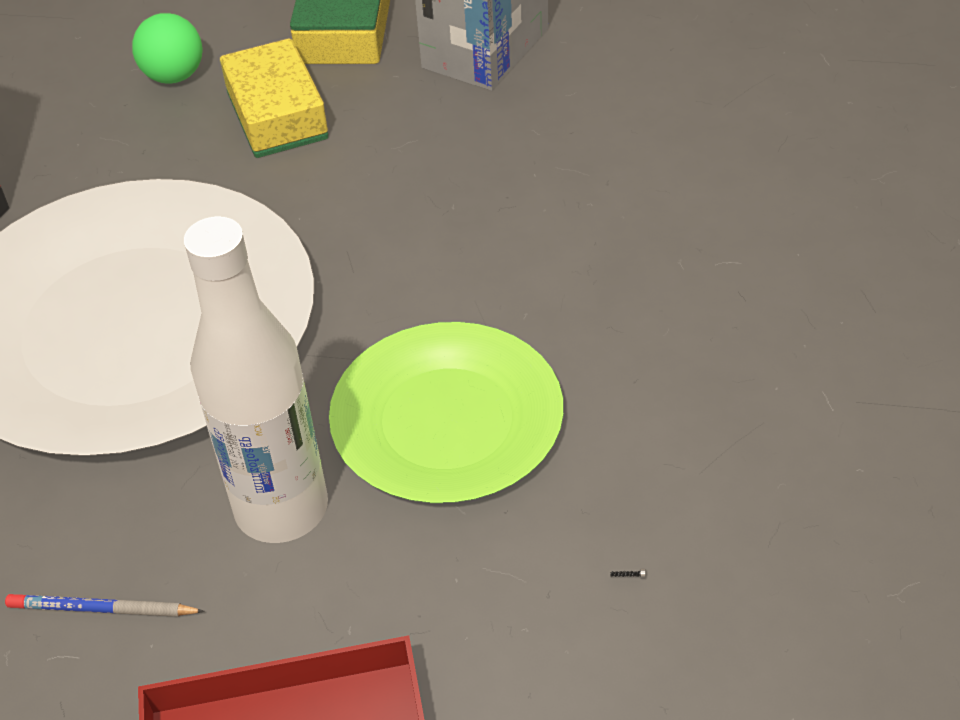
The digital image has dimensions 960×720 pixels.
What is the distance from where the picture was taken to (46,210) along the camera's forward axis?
107.2cm

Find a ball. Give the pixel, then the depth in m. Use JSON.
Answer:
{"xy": [167, 48], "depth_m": 1.162}

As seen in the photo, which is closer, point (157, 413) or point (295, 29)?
point (157, 413)

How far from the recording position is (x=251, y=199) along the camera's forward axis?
1.069 meters

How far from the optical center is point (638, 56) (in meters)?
1.199

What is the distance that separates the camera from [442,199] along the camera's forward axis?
1092 mm

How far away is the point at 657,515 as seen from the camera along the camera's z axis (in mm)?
889

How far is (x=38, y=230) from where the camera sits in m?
1.064

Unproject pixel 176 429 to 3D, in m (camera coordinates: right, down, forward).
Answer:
(-0.195, 0.045, 0.926)

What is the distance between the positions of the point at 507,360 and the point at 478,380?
0.024 meters

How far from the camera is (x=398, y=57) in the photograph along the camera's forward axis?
121.4cm

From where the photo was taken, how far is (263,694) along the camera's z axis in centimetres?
81.5

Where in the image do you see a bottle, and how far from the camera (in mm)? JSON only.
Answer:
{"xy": [252, 393], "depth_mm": 785}

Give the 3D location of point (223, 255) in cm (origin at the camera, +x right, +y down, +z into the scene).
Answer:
(-13.0, -5.3, 72.8)

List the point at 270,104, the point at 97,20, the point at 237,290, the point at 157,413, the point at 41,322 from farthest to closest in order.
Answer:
1. the point at 97,20
2. the point at 270,104
3. the point at 41,322
4. the point at 157,413
5. the point at 237,290

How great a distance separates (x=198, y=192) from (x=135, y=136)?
117 mm

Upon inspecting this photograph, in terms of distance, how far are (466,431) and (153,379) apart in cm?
22.0

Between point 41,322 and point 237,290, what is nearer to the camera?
point 237,290

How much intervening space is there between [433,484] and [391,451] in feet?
0.141
